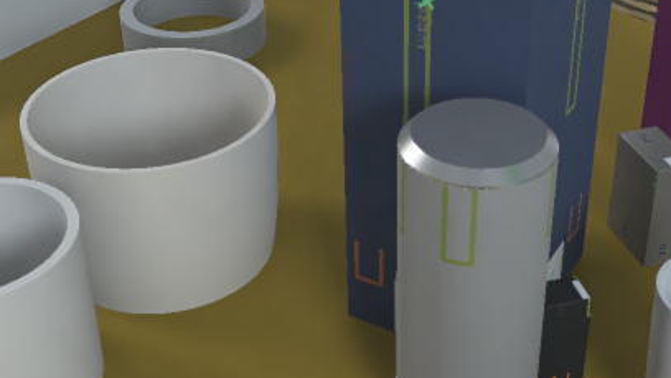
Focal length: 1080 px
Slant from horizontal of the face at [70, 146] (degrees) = 87 deg
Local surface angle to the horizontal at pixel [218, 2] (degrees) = 90 deg
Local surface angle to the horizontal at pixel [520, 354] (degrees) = 90 deg
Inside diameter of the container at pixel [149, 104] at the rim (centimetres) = 10.6 cm
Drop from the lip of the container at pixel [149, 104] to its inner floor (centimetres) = 7.6 cm
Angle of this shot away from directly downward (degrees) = 56 deg
